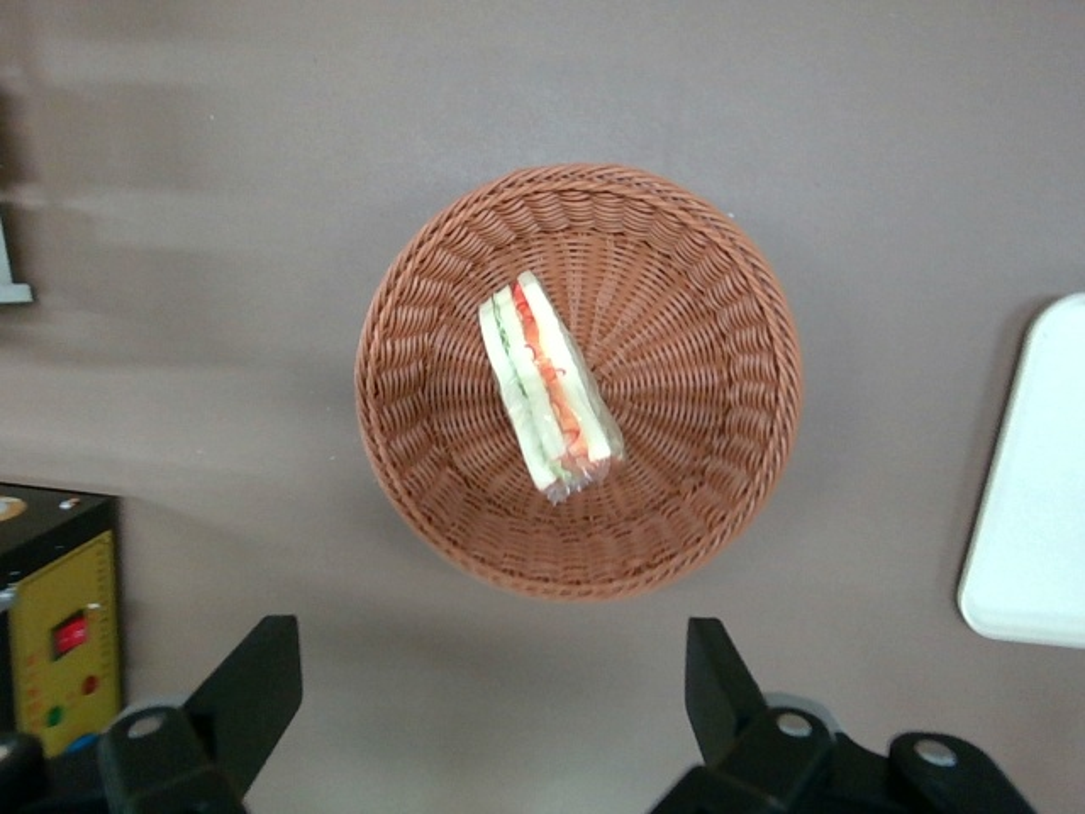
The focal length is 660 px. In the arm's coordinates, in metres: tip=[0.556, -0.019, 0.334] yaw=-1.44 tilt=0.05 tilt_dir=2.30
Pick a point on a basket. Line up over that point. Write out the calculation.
Basket: pixel (712, 273)
Spot straight below the gripper: (538, 435)
Error right in the image ≈ 0.113 m
Error up in the image ≈ 0.090 m
Image right, in the arm's axes = (cos(yaw), sin(yaw)) = (cos(-1.44), sin(-1.44)) = (0.130, -0.991)
Image up, in the arm's axes = (-sin(yaw), cos(yaw)) = (0.991, 0.130)
Move = error right * image right + error up * image up = 0.113 * (0.130, -0.991) + 0.090 * (0.991, 0.130) = (0.104, -0.100) m
New position = tip + move = (0.556, -0.019) + (0.104, -0.100) = (0.660, -0.119) m
Distance to move = sqrt(0.104^2 + (-0.100)^2) = 0.144 m
Lined up before the move (within 0.02 m)? 0.144 >= 0.02, so no
